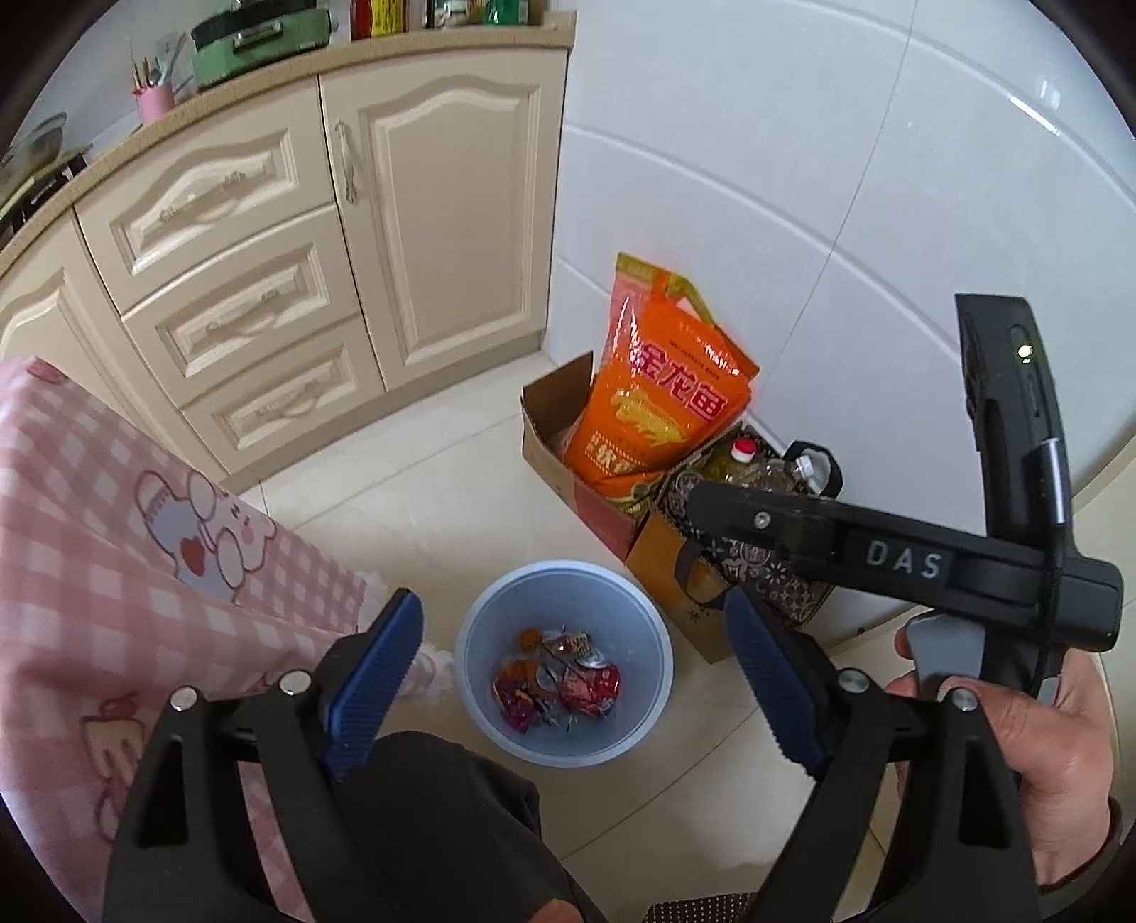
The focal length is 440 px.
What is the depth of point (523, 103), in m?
0.533
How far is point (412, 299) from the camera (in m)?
0.743
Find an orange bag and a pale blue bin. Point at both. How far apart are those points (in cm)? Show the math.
Orange bag: at (672, 383), depth ≈ 64.8 cm
Pale blue bin: at (550, 594), depth ≈ 57.5 cm
Difference in the image plane ≈ 35.4 cm
Depth difference = 64.8 − 57.5 = 7.3 cm
Total distance = √(difference in the image plane² + depth difference²) = √(35.4² + 7.3²) = 36.1 cm
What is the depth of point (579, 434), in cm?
76.6
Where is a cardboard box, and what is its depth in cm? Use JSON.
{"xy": [554, 402], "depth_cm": 83.3}
